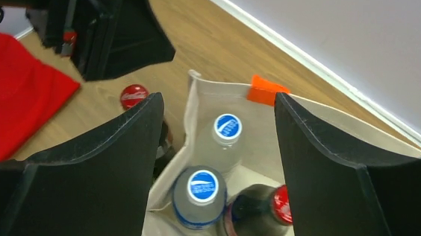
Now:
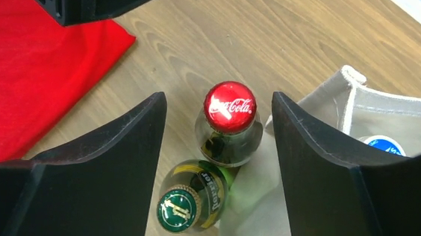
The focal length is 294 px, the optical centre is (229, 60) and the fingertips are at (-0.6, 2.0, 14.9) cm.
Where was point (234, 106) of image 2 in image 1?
[137, 96]
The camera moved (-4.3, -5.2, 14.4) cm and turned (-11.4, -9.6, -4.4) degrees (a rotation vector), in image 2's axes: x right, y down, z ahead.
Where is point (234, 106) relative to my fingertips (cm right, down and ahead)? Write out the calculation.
In image 1: (137, 96)
Lens distortion: small
With the camera's turn undone = (137, 96) rotated by (11.4, 9.6, 4.4) degrees = (189, 32)
Disparity in y = 32 - 106 = -74 px
Pixels from centre = 32 - 60 = -28 px
Depth = (focal length × move down - pixels from centre × move ahead) / disparity = (294 × (-5.2) - (-28) × 14.4) / (-74) = (-1528.8 - (-403.2)) / (-74) = -1125.6 / (-74) = 15.2 cm
Right of the camera = (x - centre x) × depth / focal length = (234 - 229) × 15.2 / 294 = 0.3 cm
Down from the camera = (y - centre y) × depth / focal length = (106 - 60) × 15.2 / 294 = 2.4 cm
Offset = (right, down, depth) - fingertips = (0.3, 2.4, 15.2) - (-0.6, 2.0, 14.9) = (0.9, 0.4, 0.3) cm
Is that point where the fingertips would close? yes
